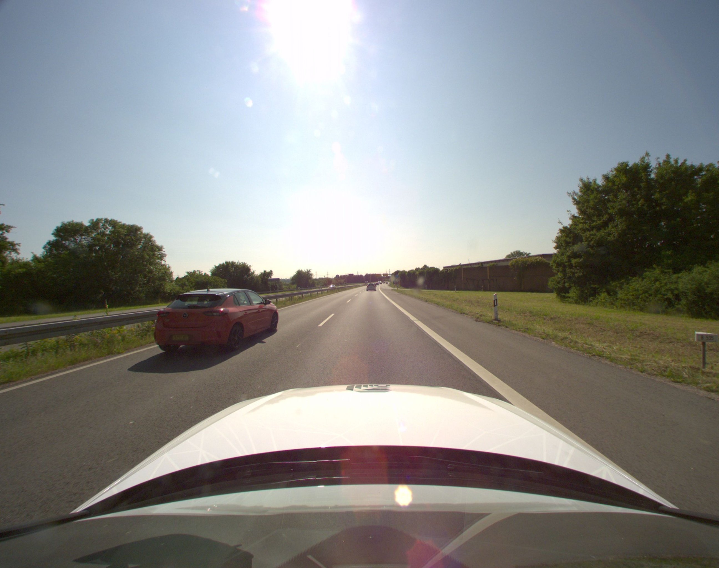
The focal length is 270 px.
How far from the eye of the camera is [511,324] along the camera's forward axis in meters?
8.99

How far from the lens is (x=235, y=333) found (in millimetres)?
6322

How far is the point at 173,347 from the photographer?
171 inches

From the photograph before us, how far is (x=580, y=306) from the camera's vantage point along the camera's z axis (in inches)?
755

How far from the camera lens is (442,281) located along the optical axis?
59.7 metres

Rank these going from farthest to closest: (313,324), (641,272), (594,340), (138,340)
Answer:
(641,272) > (313,324) > (594,340) > (138,340)

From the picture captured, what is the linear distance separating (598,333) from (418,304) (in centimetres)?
1088

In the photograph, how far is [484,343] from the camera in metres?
6.58

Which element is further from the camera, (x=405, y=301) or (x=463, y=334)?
(x=405, y=301)

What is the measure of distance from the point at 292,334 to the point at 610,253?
1019 inches

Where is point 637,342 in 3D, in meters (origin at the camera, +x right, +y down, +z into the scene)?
(7.22, 1.58, 7.13)

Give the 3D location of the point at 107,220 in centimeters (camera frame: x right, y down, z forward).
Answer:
(-2849, -679, 2978)

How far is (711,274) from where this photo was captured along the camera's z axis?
1451 cm

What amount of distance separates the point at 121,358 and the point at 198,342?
101 centimetres

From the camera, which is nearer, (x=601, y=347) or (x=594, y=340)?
(x=601, y=347)

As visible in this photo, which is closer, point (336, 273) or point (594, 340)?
point (594, 340)

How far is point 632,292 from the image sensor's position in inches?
691

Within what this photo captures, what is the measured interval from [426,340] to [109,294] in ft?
119

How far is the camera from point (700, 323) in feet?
37.5

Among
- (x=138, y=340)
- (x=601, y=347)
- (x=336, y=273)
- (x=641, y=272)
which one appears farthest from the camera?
(x=336, y=273)

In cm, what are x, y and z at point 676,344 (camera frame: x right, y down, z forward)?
(800, 158, 689)

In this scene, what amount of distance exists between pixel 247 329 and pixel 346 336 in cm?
263

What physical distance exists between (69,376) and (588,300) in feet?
92.1
